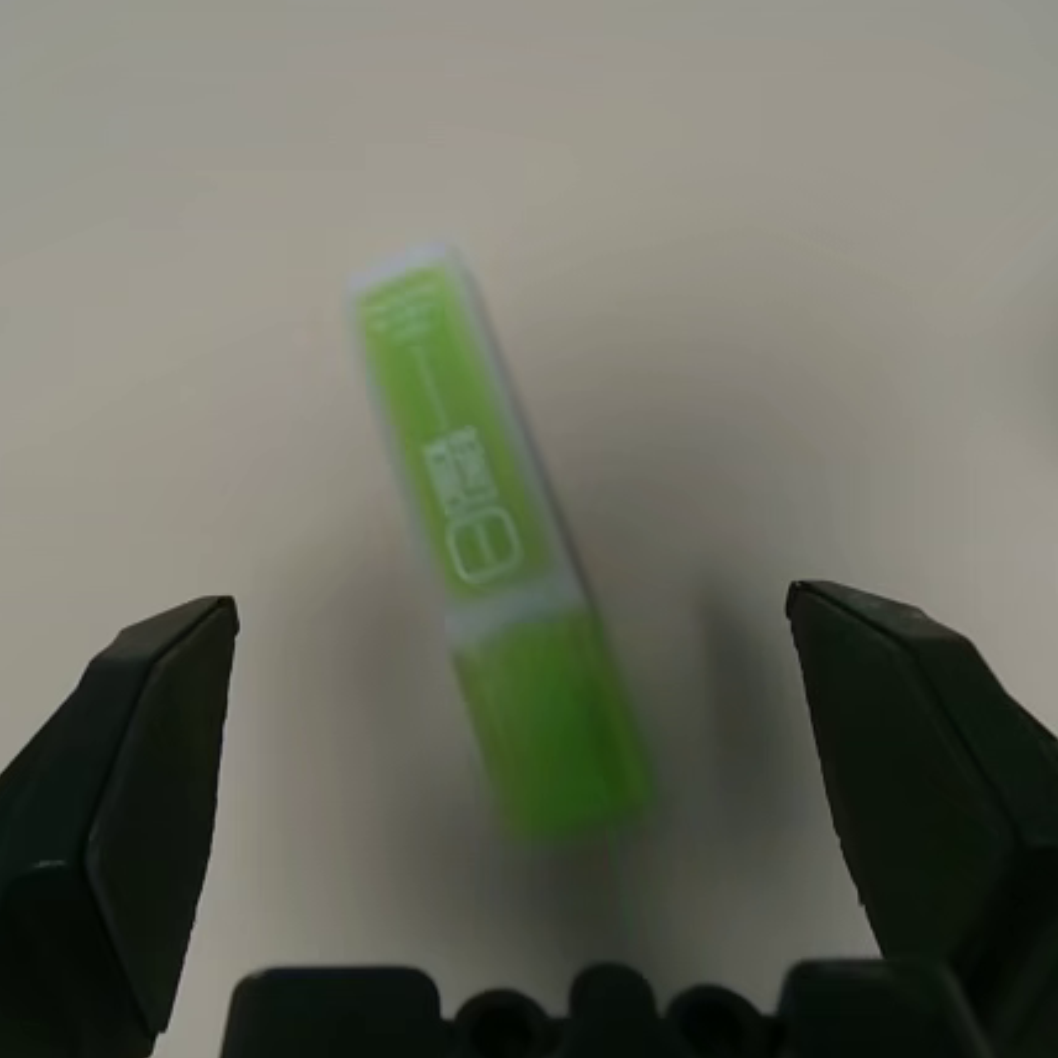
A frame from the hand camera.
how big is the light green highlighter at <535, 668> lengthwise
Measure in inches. ~4.5 inches
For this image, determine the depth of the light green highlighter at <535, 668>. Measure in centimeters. ~17.0 centimeters
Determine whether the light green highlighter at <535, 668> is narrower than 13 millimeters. no
